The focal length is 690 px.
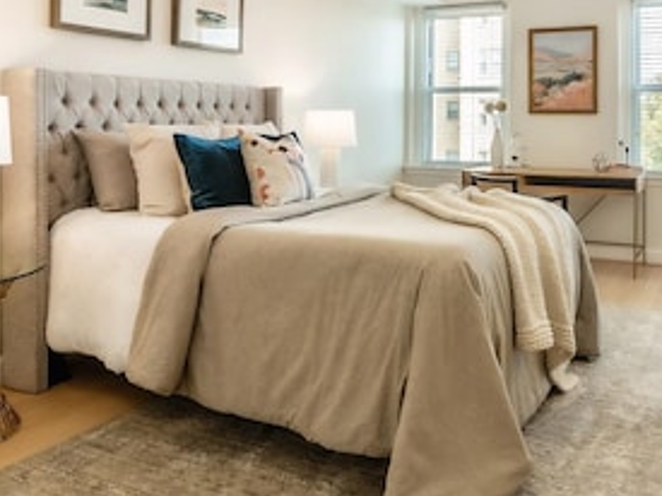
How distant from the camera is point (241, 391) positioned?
8.07 ft

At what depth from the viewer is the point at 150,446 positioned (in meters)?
2.55

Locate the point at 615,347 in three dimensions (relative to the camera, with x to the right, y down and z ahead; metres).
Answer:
(1.41, 0.48, 3.43)

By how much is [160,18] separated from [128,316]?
181 centimetres

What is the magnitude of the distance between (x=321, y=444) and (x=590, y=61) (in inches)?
165

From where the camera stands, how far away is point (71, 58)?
3.31 metres

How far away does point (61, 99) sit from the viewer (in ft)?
10.1

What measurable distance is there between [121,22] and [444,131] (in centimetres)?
338

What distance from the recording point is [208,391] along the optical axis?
2545 millimetres

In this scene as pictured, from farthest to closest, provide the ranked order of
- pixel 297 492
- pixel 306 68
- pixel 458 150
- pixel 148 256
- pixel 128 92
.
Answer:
pixel 458 150, pixel 306 68, pixel 128 92, pixel 148 256, pixel 297 492

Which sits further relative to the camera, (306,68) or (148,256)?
(306,68)

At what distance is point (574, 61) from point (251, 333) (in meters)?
4.06

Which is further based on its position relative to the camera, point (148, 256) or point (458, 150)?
point (458, 150)

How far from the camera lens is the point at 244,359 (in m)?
2.44

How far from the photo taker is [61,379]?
10.4 feet

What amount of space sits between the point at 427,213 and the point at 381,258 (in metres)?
0.78

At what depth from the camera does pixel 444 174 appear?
20.0ft

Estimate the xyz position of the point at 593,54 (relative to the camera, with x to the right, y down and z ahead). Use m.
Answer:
(2.10, -1.55, 5.23)

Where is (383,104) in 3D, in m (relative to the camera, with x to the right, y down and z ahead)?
(0.47, -1.26, 5.86)

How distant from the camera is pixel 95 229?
2.90 meters

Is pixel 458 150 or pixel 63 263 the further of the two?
pixel 458 150

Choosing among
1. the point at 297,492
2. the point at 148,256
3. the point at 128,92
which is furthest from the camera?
the point at 128,92

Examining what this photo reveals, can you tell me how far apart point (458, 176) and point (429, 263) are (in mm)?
4049
